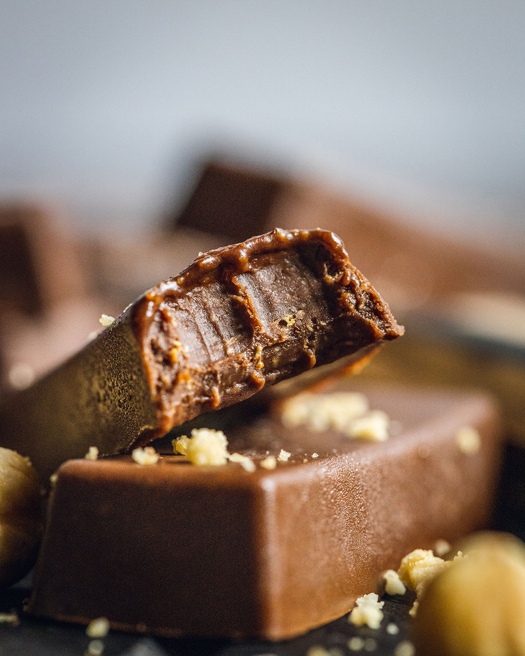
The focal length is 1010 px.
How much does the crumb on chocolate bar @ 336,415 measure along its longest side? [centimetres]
1.2 centimetres.
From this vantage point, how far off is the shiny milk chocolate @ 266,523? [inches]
3.4 inches.
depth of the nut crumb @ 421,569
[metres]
0.095 metres.
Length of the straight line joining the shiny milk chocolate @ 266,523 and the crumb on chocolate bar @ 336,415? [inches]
1.2 inches.
